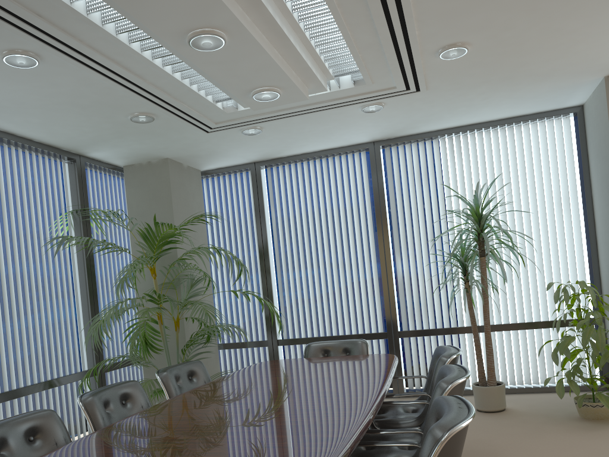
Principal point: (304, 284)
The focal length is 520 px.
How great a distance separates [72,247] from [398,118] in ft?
11.9

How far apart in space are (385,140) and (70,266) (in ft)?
12.4

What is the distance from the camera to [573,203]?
5.72 metres

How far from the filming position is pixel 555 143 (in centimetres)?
573

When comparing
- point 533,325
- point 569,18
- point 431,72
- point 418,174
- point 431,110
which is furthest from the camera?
point 418,174

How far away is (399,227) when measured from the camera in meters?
6.29

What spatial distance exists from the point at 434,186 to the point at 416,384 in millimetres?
2342

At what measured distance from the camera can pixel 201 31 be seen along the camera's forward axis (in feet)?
9.29

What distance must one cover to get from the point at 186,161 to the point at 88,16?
3.33 m

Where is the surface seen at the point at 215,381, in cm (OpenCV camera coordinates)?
(-69, 76, 408)

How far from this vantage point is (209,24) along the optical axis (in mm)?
2794

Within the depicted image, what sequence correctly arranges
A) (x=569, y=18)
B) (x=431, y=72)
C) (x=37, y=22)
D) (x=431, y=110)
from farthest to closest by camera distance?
(x=431, y=110), (x=431, y=72), (x=569, y=18), (x=37, y=22)

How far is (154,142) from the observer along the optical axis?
17.7 ft

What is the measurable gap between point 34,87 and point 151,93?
2.68 ft

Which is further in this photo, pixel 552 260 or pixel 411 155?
pixel 411 155

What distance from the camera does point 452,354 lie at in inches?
143

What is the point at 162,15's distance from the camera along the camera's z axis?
2660mm

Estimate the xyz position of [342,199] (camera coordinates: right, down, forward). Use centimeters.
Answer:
(47, -103, 641)

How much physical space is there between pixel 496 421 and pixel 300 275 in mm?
2915

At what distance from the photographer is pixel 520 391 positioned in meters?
5.81

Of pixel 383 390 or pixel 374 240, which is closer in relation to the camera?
pixel 383 390

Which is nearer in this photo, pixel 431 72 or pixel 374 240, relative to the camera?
pixel 431 72

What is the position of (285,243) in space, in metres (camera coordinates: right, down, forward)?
(-0.24, -0.53, 6.70)
